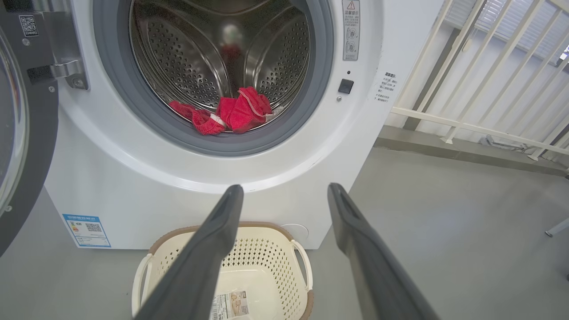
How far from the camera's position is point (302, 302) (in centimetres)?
39.1

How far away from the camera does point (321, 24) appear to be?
0.998 ft

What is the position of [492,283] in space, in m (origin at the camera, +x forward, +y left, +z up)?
(0.636, -0.653, -0.394)

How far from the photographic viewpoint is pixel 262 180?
1.470 feet

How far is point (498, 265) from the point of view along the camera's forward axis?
0.701m

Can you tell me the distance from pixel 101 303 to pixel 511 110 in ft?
6.735

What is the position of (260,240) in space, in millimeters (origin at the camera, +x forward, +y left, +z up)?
(508, 50, -197)

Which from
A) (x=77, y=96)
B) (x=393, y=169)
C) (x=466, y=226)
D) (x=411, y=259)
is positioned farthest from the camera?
(x=393, y=169)

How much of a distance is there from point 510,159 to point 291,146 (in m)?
1.734

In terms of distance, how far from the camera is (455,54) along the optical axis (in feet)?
3.463

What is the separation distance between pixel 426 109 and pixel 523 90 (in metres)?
0.576

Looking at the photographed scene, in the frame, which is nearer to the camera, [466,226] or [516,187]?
[466,226]

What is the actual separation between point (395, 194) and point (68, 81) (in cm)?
103.8

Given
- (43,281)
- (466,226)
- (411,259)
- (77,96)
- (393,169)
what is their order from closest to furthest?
(77,96) → (43,281) → (411,259) → (466,226) → (393,169)

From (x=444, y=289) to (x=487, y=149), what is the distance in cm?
127.4

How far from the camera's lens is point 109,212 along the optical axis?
0.423 m

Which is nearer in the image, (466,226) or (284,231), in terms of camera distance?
(284,231)

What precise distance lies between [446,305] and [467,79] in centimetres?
117.8

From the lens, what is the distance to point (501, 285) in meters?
0.635

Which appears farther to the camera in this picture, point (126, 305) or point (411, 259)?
point (411, 259)

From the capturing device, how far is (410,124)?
4.554ft

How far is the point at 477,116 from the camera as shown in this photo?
1.304 metres

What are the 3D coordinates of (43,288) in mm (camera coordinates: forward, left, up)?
(404, 477, -264)
